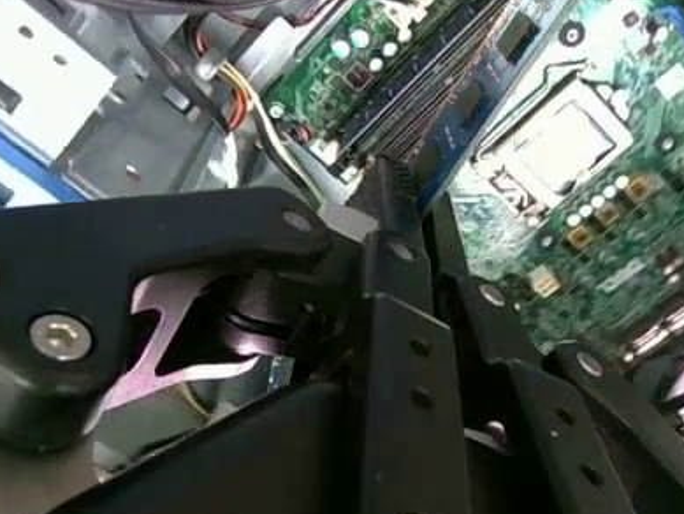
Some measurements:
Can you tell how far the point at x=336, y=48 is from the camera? The camera is 310 millimeters from the point at x=336, y=48.
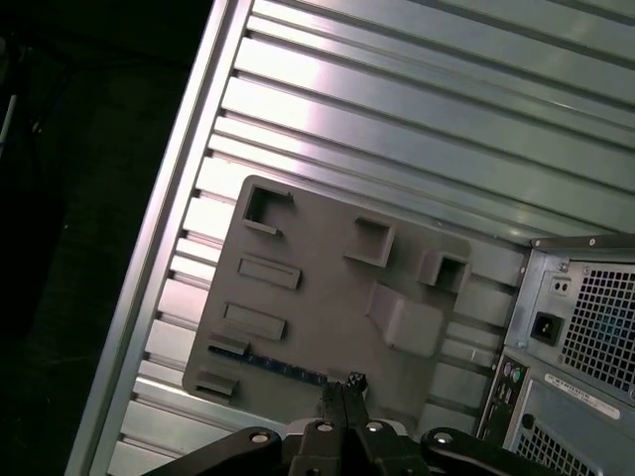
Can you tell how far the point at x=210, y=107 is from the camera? The camera is 369 millimeters from the point at x=210, y=107.
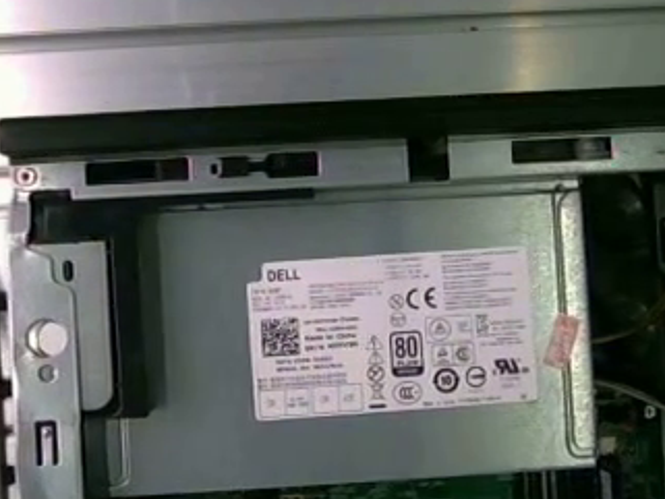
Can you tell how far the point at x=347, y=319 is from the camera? The camera is 225 millimeters from the point at x=347, y=319.
